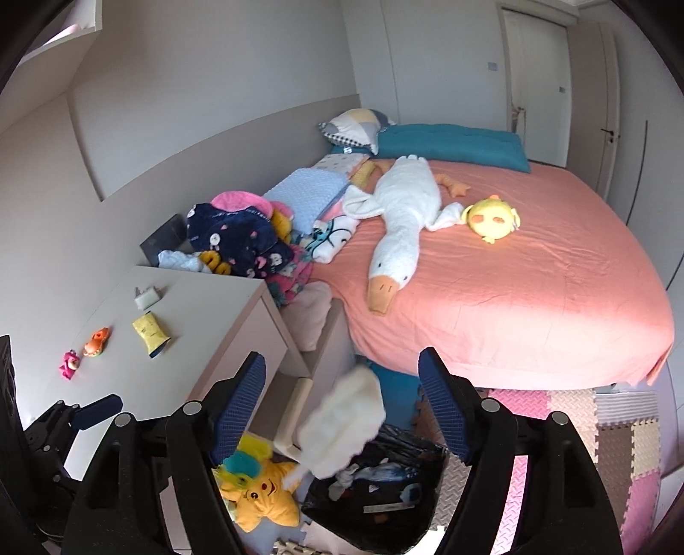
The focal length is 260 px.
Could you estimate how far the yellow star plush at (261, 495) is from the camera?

Looks like 64.1 centimetres.

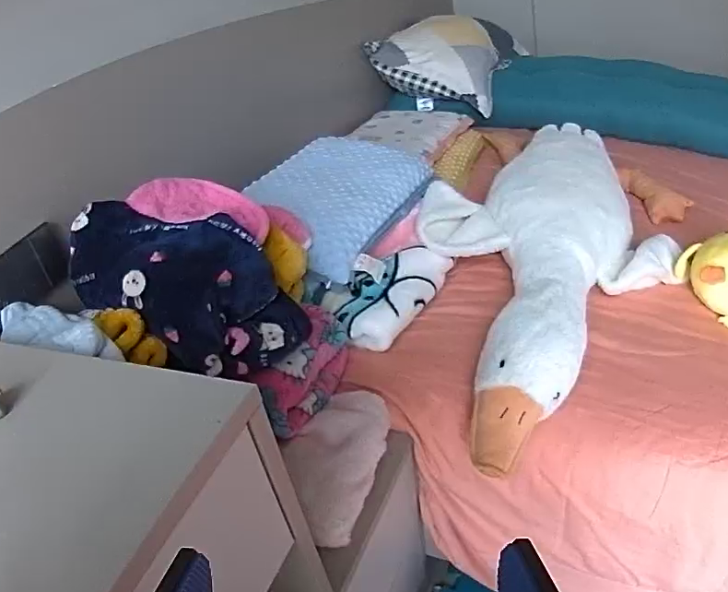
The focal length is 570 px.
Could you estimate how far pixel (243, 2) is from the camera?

Looks like 110.9 centimetres.

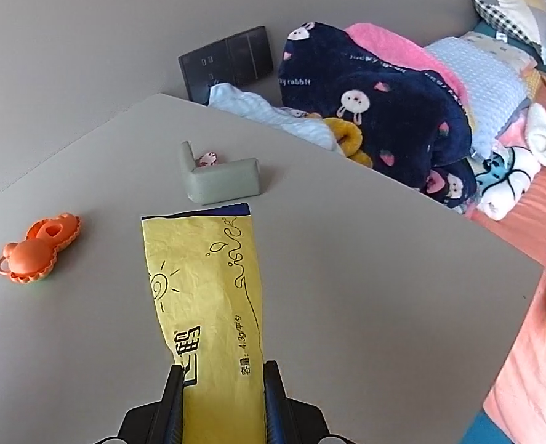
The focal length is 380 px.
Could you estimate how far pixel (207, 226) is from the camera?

Looks like 15.4 centimetres.

